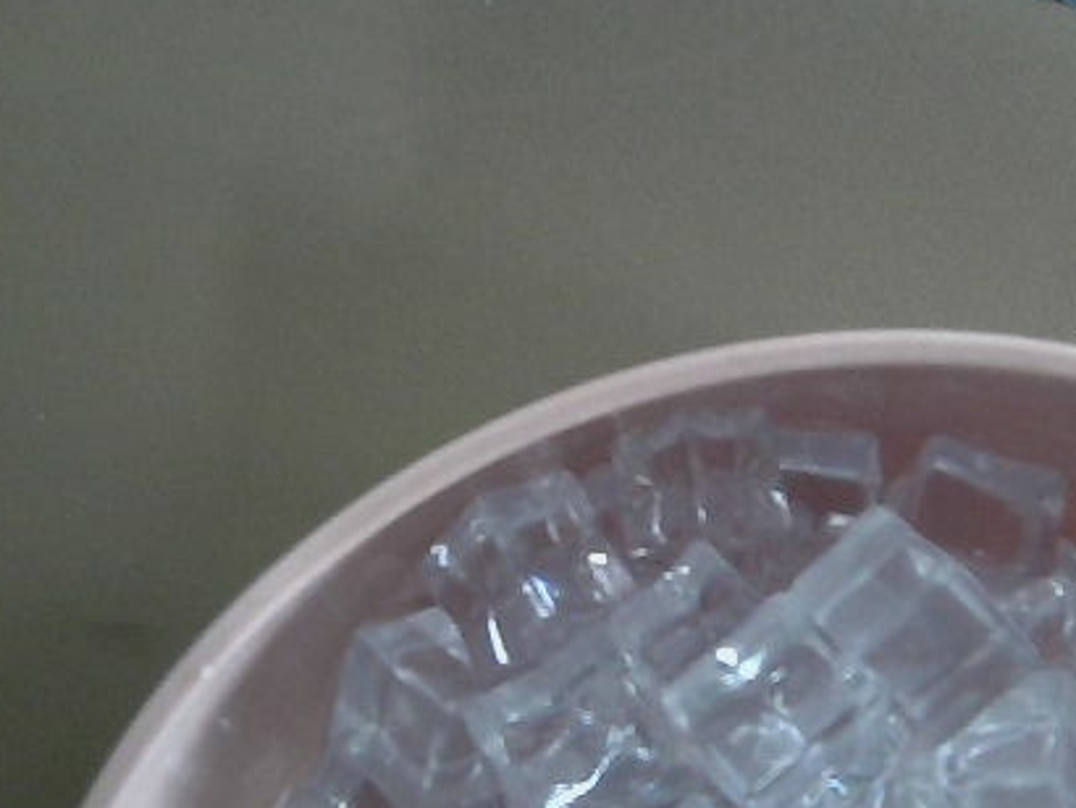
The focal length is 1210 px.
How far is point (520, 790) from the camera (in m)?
0.174
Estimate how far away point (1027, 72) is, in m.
0.222
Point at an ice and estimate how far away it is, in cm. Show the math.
Position in the image: (985, 505)
Opposite edges: (894, 484), (1056, 536)
Apparent size = sqrt((1056 - 894)^2 + (536 - 484)^2) = 170 px
Real size ≈ 2.6 cm
Distance = focal length * real size / apparent size = 1210 * 2.6 / 170 = 18.5 cm
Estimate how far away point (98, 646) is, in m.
0.232
